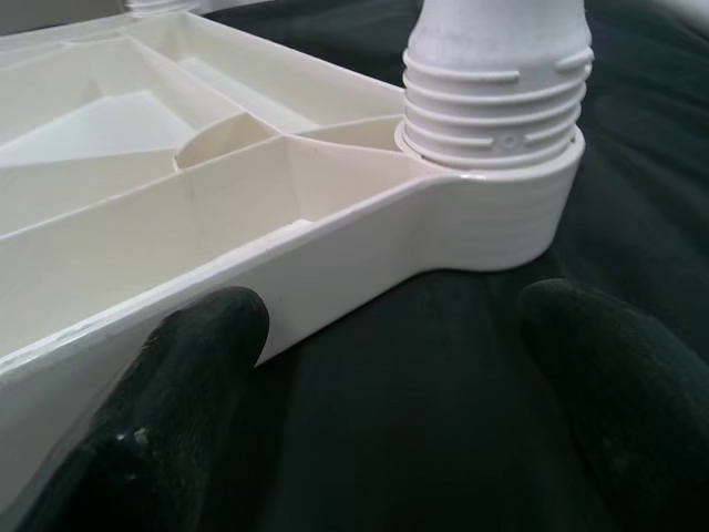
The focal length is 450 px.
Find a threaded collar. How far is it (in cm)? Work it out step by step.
Location: (493, 89)
Edges: (404, 84), (585, 84)
Apparent size = 585 - 404 = 181 px
Actual size: about 4.5 cm
Depth = focal length * actual size / apparent size = 450 * 4.5 / 181 = 11.2 cm
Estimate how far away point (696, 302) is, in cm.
12.1
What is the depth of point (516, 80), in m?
0.104
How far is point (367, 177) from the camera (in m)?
0.132
